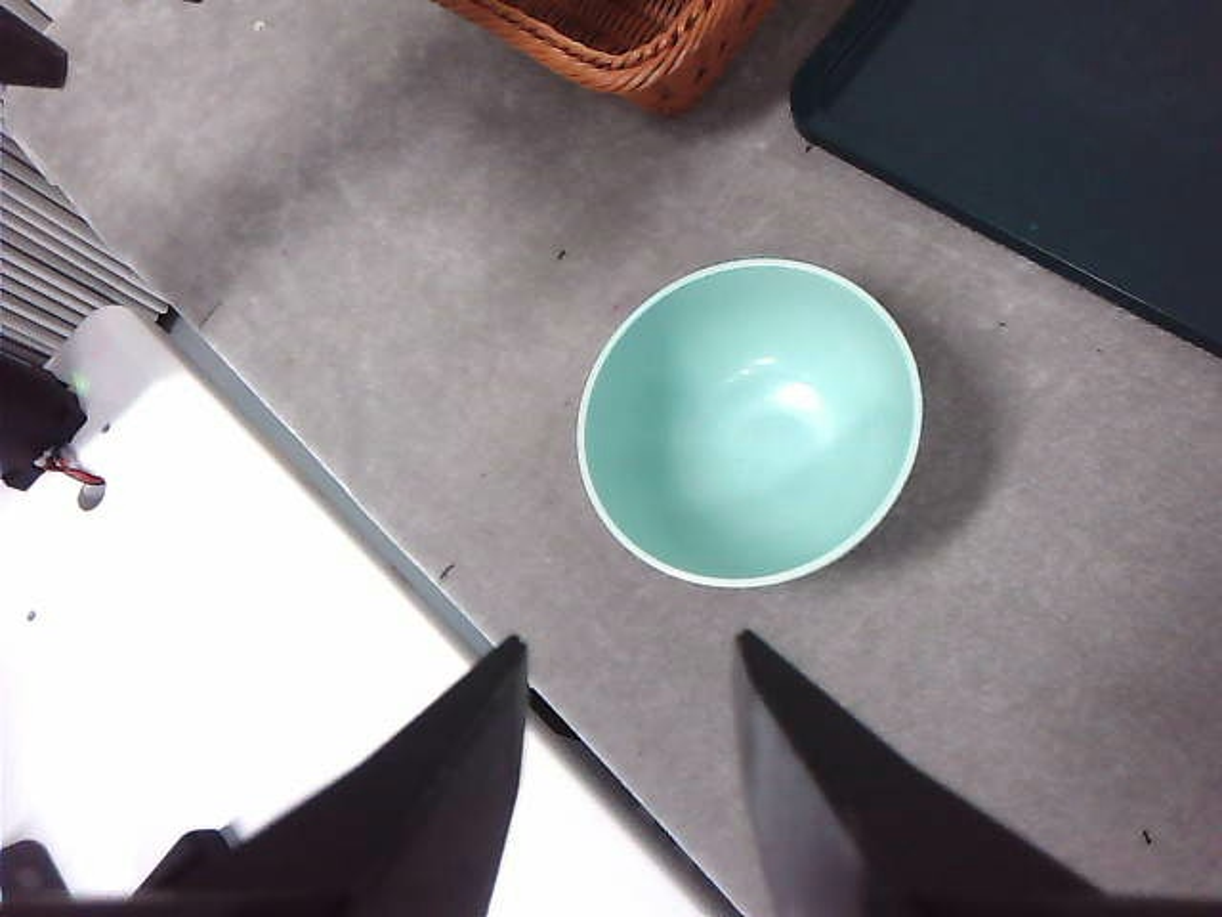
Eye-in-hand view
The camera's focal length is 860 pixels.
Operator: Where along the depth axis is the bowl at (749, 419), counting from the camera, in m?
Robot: 0.351
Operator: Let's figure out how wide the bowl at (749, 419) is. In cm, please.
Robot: 11.6
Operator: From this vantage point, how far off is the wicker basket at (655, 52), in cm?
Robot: 34.8
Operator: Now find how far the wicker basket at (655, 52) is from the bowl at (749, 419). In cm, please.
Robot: 15.3
